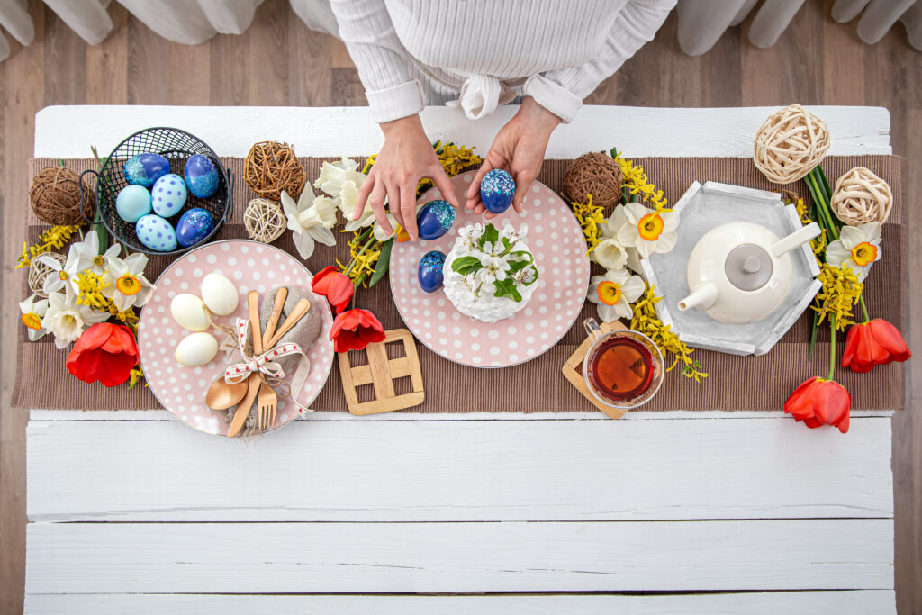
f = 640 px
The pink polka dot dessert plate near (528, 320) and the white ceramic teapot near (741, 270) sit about 11.0 inches from each other.
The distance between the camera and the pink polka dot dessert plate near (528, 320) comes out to 34.6 inches.
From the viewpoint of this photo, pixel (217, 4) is 44.6 inches away.
